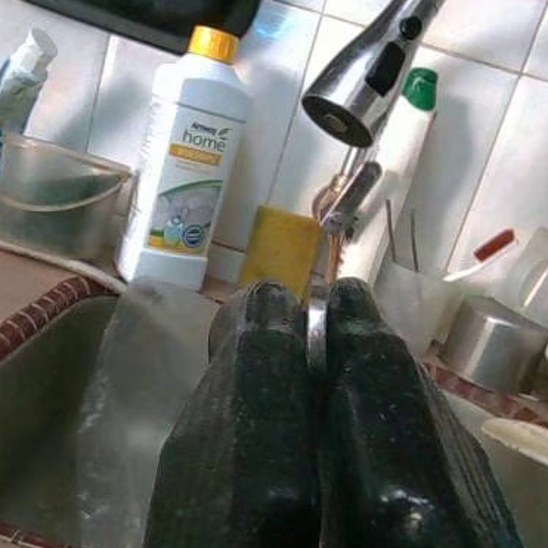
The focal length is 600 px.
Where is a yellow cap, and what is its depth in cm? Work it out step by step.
Position in the image: (214, 45)
Edge pixels: (193, 37), (235, 50)
Apparent size = √((235 - 193)² + (50 - 37)²) = 44 px
True size ≈ 3.7 cm
Distance = focal length × true size / apparent size = 600 × 3.7 / 44 = 50.5 cm
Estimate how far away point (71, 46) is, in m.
0.573
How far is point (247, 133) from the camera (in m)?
0.577
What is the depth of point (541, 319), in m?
0.528
